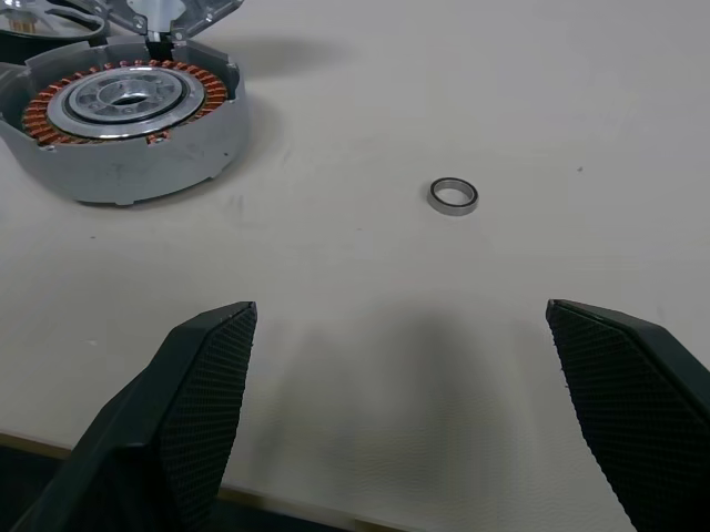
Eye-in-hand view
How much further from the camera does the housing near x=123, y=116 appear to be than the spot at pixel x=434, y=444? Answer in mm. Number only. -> 60
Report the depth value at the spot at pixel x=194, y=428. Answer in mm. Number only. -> 66
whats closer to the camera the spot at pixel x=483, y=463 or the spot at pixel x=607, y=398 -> spot at pixel x=607, y=398
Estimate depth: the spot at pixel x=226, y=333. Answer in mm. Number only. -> 82
